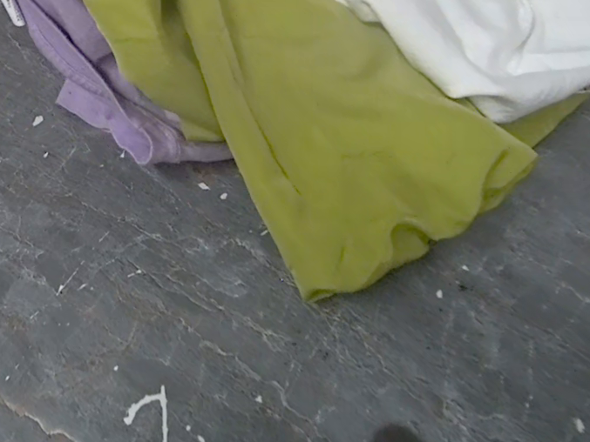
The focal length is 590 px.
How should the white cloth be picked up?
Pinch a loose fold gently and lift it slowly so it doesn't drag other fabric along.
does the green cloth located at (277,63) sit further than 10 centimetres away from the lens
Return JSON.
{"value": true}
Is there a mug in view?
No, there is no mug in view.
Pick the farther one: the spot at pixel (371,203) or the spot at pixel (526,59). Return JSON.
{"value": "spot at pixel (526,59)"}
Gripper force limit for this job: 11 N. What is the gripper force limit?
11 N
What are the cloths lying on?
A dark grey, marked surface
